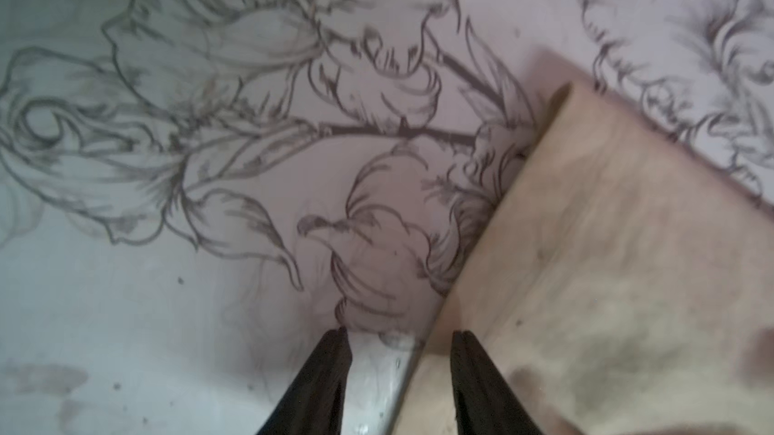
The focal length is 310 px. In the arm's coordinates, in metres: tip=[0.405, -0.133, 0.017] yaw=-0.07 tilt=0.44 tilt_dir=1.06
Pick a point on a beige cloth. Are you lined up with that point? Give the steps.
Beige cloth: pixel (659, 322)
Going straight down, the gripper lands at: (398, 336)
Error right in the image ≈ 0.087 m
Error up in the image ≈ 0.002 m
Image right, in the arm's axes = (cos(yaw), sin(yaw)) = (cos(-0.07), sin(-0.07)) = (0.998, -0.070)
Image up, in the arm's axes = (-sin(yaw), cos(yaw)) = (0.070, 0.998)
Move = error right · image right + error up · image up = 0.087 · (0.998, -0.070) + 0.002 · (0.070, 0.998) = (0.087, -0.004) m
Goal = tip + move = (0.405, -0.133) + (0.087, -0.004) = (0.492, -0.137) m
Length of the move = √(0.087² + (-0.004)²) = 0.087 m
Lined up (within 0.02 m)? 0.087 ≥ 0.02, so no
